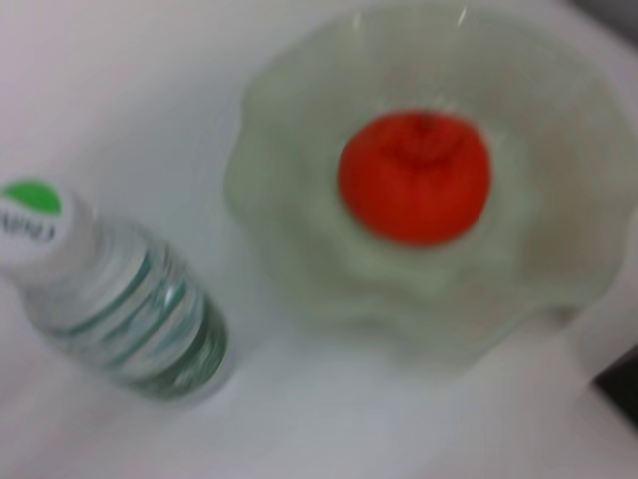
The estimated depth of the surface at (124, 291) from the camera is 209 mm.
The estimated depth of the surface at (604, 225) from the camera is 317 mm.
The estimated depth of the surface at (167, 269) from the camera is 231 mm.
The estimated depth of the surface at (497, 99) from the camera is 368 mm.
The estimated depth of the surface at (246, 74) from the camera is 403 mm.
